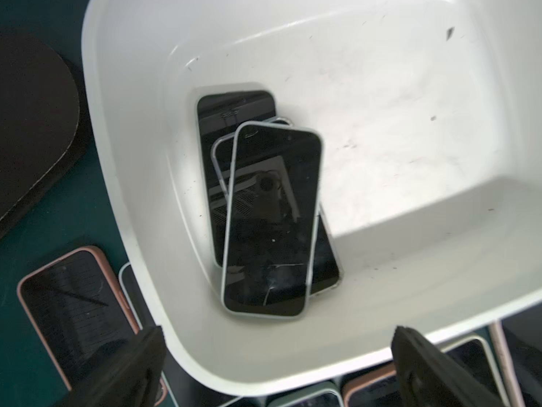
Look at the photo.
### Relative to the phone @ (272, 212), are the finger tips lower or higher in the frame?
lower

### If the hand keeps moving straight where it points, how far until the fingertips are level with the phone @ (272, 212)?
10.4 cm

